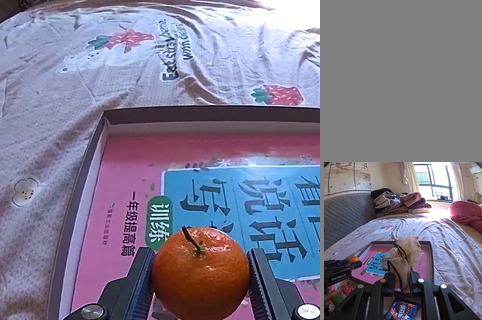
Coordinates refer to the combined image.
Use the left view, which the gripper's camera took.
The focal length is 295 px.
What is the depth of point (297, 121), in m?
0.298
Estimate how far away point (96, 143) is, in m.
0.254
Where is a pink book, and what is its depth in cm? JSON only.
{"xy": [105, 257], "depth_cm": 19.3}
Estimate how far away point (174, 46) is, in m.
0.445
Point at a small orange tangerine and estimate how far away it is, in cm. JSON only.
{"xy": [200, 275], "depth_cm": 9.8}
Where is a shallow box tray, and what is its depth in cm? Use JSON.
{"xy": [85, 168], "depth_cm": 22.3}
